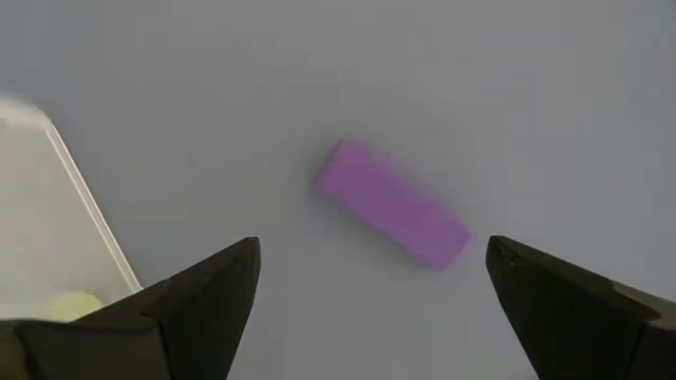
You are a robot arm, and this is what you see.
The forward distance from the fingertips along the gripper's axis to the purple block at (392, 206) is 4.7 centimetres.
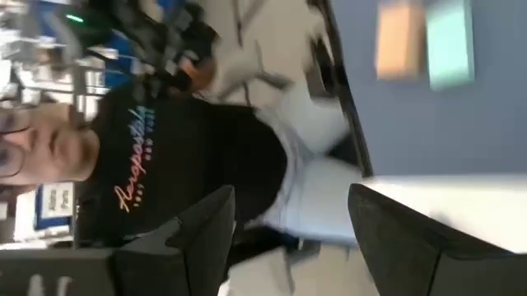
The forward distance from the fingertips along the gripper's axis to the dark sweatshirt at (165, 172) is 31.4 centimetres.
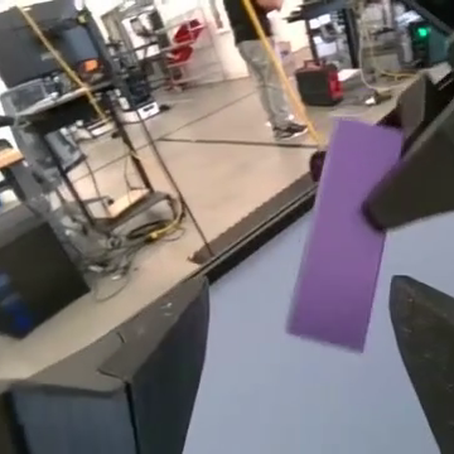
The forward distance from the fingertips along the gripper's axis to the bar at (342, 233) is 3.1 centimetres.
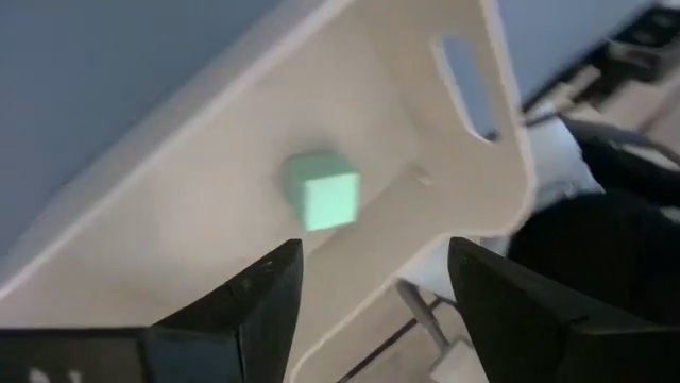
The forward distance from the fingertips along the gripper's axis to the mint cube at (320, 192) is 7.4 centimetres.
